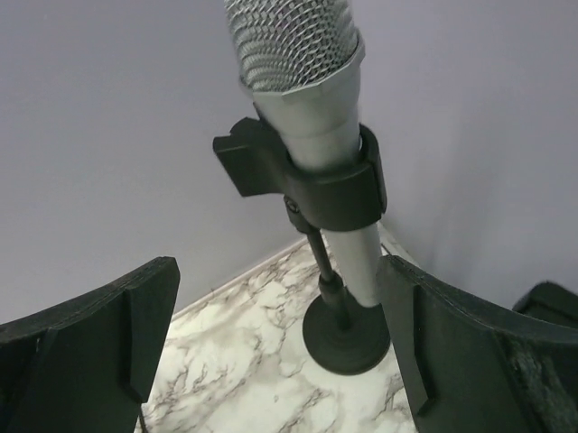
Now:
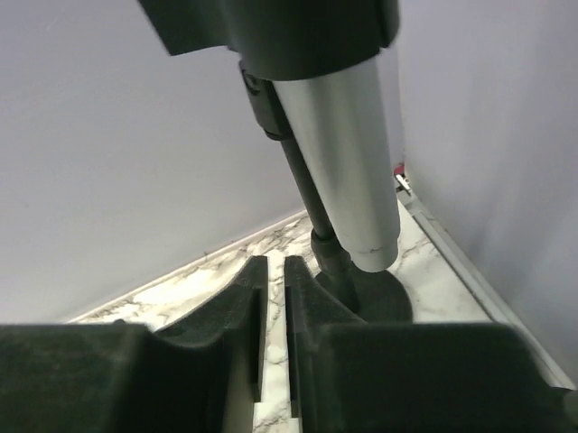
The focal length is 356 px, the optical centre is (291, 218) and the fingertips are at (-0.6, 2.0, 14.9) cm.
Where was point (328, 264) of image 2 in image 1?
[332, 298]
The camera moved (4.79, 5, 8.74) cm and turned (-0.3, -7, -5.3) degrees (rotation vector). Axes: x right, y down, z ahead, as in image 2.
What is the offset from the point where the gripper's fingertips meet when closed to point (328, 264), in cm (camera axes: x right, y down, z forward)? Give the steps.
Same point in image 1: (332, 298)
Lens distortion: small
Without the rotation = (332, 298) rotated by (0.3, 7, 5.3) degrees = (369, 303)
Shift in x = 369 - 328 = 41 px
Pixels from centre = 369 - 291 = 78 px
Depth = (focal length * move right - pixels from centre * move ahead) / shift = (356 * 4.79 - 78 * 8.74) / 41 = (1705.24 - 681.72) / 41 = 1023.52 / 41 = 25.0 cm
Right of the camera = (x - centre x) * depth / focal length = (328 - 291) * 25.0 / 356 = 2.6 cm
Down from the camera = (y - centre y) * depth / focal length = (264 - 218) * 25.0 / 356 = 3.2 cm
From the fingertips = (right, down, depth) - fingertips = (2.6, 3.2, 25.0) - (-0.6, 2.0, 14.9) = (3.2, 1.2, 10.1) cm
Between the fingers? no
